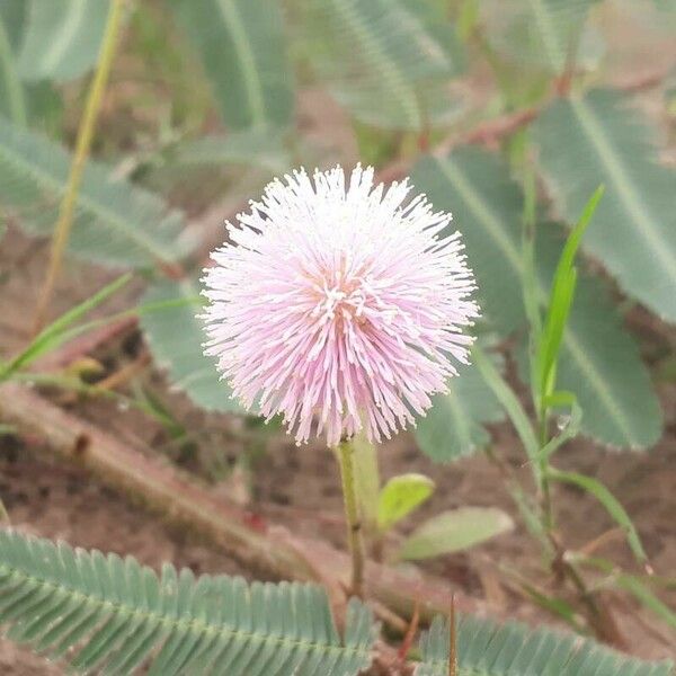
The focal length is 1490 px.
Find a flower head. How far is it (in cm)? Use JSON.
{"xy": [339, 304], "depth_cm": 9.2}
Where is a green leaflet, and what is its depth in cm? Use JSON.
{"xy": [503, 303], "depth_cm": 12.8}
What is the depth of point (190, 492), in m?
0.124
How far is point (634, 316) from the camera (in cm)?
15.2
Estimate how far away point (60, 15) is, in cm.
14.7
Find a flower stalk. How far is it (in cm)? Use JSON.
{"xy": [352, 515], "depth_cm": 10.4}
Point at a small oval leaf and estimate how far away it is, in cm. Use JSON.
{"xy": [455, 532], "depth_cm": 12.2}
